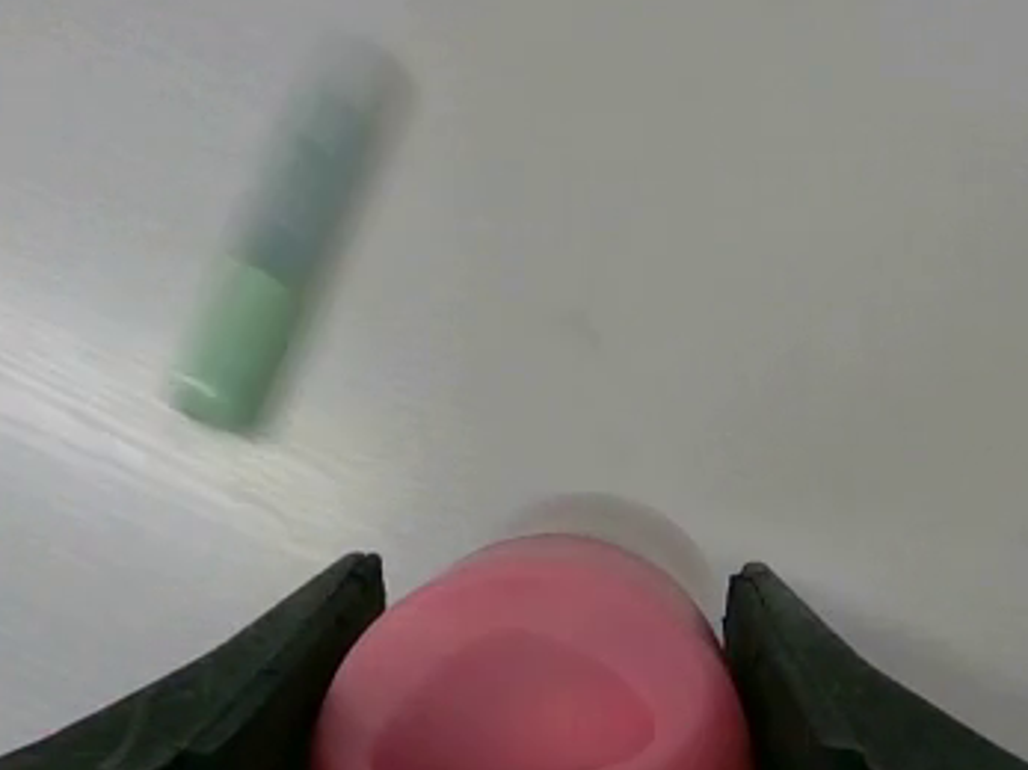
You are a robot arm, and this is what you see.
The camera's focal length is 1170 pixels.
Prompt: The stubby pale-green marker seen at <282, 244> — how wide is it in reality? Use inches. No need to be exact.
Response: Approximately 1 in.

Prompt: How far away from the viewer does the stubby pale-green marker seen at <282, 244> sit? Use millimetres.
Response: About 326 mm.

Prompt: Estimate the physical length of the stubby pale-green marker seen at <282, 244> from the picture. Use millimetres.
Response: Maybe 117 mm.

